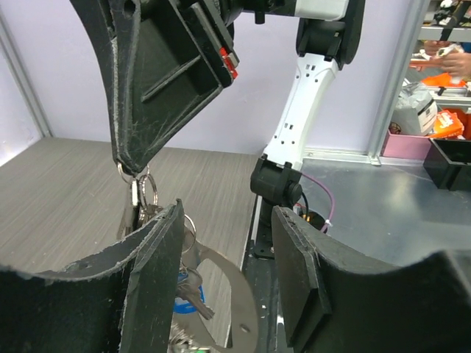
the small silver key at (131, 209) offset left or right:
Left: 4.6 cm.
